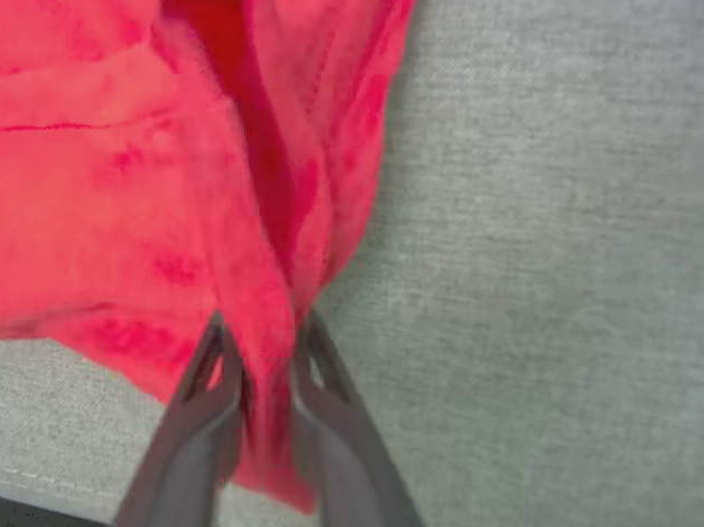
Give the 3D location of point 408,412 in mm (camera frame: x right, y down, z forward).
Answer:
(13, 35, 128)

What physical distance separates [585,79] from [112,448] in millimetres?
144

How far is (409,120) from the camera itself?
0.13 m

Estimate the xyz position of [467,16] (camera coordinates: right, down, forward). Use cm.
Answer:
(2.4, -5.4, 12.6)

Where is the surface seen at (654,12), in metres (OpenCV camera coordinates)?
(0.062, -0.052, 0.124)

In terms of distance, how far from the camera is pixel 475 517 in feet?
0.42

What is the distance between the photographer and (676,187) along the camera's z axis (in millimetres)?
123

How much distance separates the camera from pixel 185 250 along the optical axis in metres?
0.12

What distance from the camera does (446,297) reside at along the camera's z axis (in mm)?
127

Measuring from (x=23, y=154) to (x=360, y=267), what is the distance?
87 mm

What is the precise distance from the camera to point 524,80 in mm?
125

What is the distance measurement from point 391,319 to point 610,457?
2.18 inches

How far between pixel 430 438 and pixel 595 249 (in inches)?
2.15

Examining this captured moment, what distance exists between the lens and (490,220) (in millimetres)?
126

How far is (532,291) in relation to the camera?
4.94 inches

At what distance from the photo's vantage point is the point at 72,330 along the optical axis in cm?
12.9

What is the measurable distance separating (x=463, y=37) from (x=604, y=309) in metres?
0.07

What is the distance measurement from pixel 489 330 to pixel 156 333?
0.253 feet
